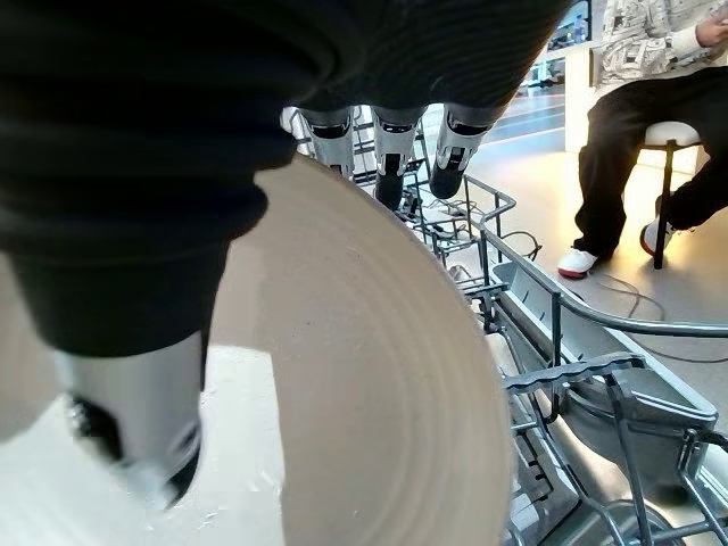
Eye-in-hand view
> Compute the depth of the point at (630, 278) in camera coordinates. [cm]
Roughly 138.1 cm from the viewpoint.
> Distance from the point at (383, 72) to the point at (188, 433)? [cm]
I get 9.2 cm.
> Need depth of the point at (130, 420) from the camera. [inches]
About 2.7 in from the camera.
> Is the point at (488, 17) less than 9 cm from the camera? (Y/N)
Y
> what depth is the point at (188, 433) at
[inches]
The camera is 3.1 in from the point at (188, 433).
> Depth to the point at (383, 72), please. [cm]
Close to 8.2 cm.
